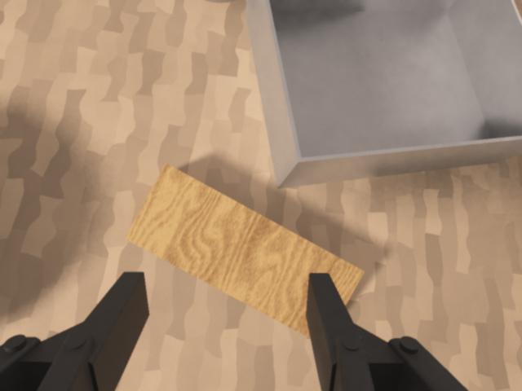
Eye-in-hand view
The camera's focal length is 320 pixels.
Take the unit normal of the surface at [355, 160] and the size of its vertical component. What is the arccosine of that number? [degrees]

89

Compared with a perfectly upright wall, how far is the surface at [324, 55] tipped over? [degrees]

90

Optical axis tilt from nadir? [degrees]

18

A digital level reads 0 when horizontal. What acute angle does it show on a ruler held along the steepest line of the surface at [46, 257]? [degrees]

0

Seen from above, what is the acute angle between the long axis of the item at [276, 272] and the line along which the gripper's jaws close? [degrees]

27

